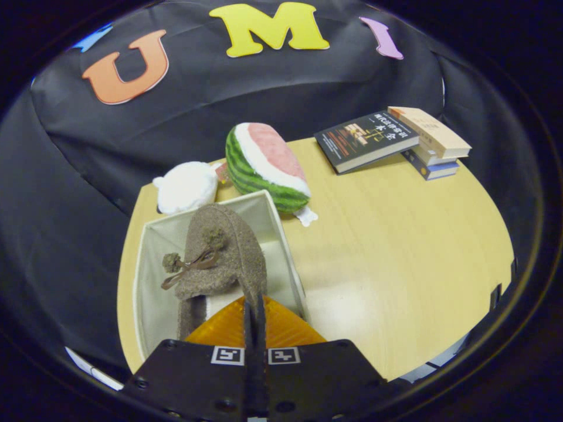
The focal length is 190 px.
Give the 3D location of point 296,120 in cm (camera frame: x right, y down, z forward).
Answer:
(6.3, -38.3, 62.2)

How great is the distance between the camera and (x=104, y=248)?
548mm

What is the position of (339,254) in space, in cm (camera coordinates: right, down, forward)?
(10.9, 9.2, 33.3)

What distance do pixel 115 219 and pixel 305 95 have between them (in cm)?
101.7

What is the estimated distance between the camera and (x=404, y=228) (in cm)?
33.9

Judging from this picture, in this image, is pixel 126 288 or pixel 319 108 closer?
pixel 126 288

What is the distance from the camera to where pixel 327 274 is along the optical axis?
30.9cm

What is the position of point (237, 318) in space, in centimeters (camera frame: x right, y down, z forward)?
(-2.6, 7.9, 10.0)

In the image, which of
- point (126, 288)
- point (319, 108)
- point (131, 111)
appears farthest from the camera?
point (319, 108)

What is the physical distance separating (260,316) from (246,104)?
65.2 cm

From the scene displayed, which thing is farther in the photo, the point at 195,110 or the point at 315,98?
the point at 315,98

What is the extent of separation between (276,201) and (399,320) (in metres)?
0.341

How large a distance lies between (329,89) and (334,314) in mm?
757

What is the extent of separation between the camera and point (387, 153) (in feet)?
1.344

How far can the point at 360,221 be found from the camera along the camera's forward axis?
374mm

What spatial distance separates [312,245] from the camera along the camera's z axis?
0.357 meters

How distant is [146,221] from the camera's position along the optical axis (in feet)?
1.508

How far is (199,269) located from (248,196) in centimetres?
12.3

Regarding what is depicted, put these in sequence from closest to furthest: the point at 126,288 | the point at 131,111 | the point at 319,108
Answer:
the point at 126,288
the point at 131,111
the point at 319,108

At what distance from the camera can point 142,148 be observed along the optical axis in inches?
20.34

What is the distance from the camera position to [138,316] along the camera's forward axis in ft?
0.442

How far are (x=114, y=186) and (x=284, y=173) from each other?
766 mm

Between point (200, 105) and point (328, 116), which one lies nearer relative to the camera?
point (200, 105)
